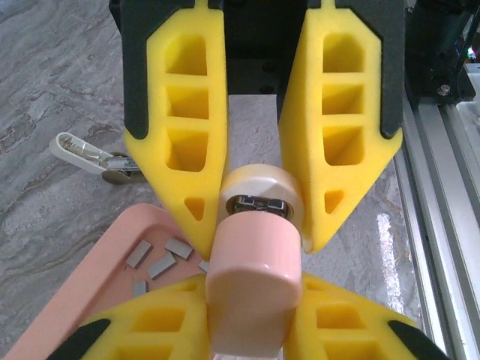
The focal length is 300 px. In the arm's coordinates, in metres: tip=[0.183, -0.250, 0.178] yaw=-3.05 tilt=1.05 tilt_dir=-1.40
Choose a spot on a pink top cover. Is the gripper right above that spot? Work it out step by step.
Pink top cover: pixel (251, 301)
Going straight down, the gripper lands at: (247, 291)
Offset right in the image ≈ 0.004 m
Offset up in the image ≈ -0.008 m
Image right, in the arm's axes = (cos(yaw), sin(yaw)) = (cos(-3.05), sin(-3.05)) = (-0.996, -0.091)
Image up, in the arm's axes = (-sin(yaw), cos(yaw)) = (0.091, -0.996)
Move = offset right × image right + offset up × image up = 0.004 × (-0.996, -0.091) + (-0.008) × (0.091, -0.996) = (-0.005, 0.008) m
Goal = tip + move = (0.183, -0.250) + (-0.005, 0.008) = (0.178, -0.242) m
Distance to move = √((-0.005)² + 0.008²) = 0.009 m
Lined up (within 0.02 m)? 0.009 < 0.02, so yes
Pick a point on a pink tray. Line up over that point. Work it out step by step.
Pink tray: pixel (91, 285)
Going straight down, the gripper lands at: (247, 291)
Offset right in the image ≈ -0.154 m
Offset up in the image ≈ 0.042 m
Image right, in the arm's axes = (cos(yaw), sin(yaw)) = (cos(-3.05), sin(-3.05)) = (-0.996, -0.091)
Image up, in the arm's axes = (-sin(yaw), cos(yaw)) = (0.091, -0.996)
Move = offset right × image right + offset up × image up = -0.154 × (-0.996, -0.091) + 0.042 × (0.091, -0.996) = (0.157, -0.028) m
Goal = tip + move = (0.183, -0.250) + (0.157, -0.028) = (0.340, -0.278) m
Distance to move = √(0.157² + (-0.028)²) = 0.159 m
Lined up before moving (within 0.02 m)? 0.159 ≥ 0.02, so no
